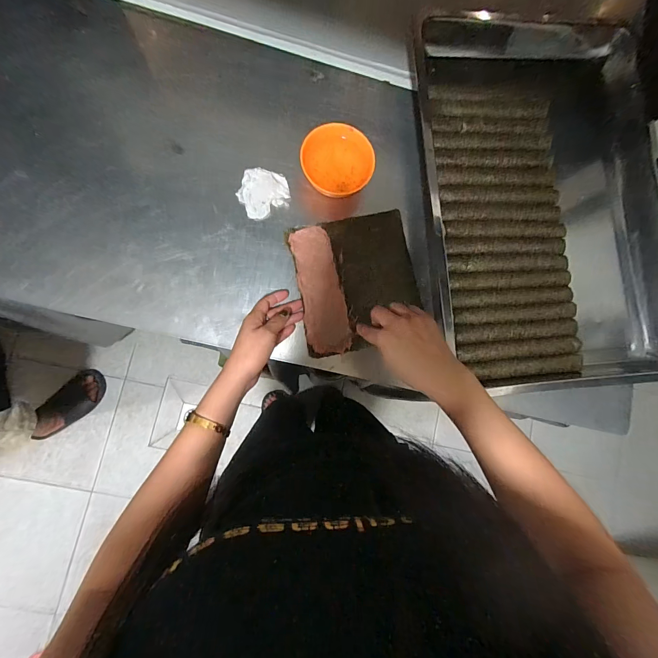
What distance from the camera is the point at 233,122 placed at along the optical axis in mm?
513

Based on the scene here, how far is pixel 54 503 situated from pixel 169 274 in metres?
1.289

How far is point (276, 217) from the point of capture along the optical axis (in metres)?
0.507

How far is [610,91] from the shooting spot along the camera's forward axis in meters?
0.585

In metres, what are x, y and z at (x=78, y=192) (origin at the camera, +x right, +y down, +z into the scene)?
(-0.349, -0.191, 0.465)

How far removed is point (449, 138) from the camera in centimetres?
51.9

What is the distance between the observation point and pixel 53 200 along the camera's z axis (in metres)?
0.461

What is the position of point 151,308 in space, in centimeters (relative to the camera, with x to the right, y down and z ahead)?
(-24.9, -2.8, 46.7)

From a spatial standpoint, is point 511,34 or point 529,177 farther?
point 511,34

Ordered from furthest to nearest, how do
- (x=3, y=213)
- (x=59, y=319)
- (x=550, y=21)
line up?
(x=59, y=319), (x=550, y=21), (x=3, y=213)

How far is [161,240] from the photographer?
1.573 ft

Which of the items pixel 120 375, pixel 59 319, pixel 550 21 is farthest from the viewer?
pixel 120 375

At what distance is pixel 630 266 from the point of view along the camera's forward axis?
56.1cm

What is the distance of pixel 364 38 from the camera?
2.127 feet

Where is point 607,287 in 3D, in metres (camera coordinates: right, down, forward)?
(0.496, -0.074, 0.595)

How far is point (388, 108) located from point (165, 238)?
1.351 feet

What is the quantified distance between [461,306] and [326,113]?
371 mm

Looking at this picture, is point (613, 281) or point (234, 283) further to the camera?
point (613, 281)

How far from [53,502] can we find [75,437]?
258mm

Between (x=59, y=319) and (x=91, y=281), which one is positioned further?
(x=59, y=319)

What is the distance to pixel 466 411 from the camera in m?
0.335

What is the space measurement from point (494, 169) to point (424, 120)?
13.8cm

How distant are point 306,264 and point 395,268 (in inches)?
5.40
